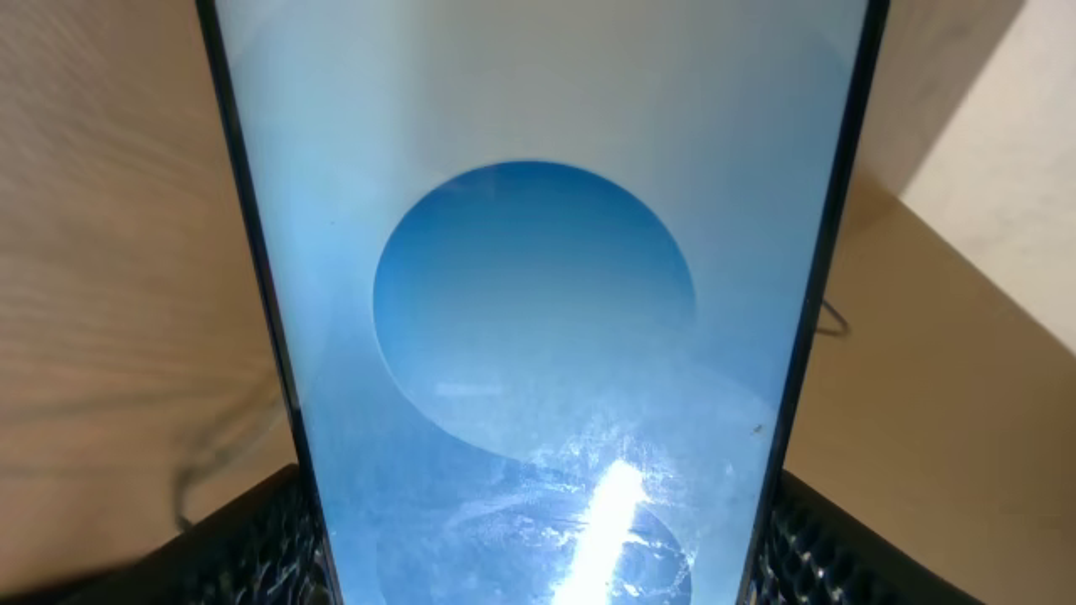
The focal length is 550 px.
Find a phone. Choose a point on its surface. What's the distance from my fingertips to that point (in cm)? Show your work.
Where the fingertips would meet: pixel (536, 496), depth ≈ 9.5 cm
Phone: pixel (543, 173), depth ≈ 6.9 cm
Ahead = object depth - fingertip depth = 6.9 - 9.5 = -2.6 cm
Right of the fingertips ≈ 0.1 cm
Down from the fingertips ≈ -5.0 cm
Distance = sqrt(ahead^2 + right^2 + down^2) = sqrt((-2.6)^2 + 0.1^2 + (-5.0)^2) = 5.6 cm
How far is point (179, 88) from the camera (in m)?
0.131
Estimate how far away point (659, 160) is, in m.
0.067
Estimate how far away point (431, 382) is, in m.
0.081
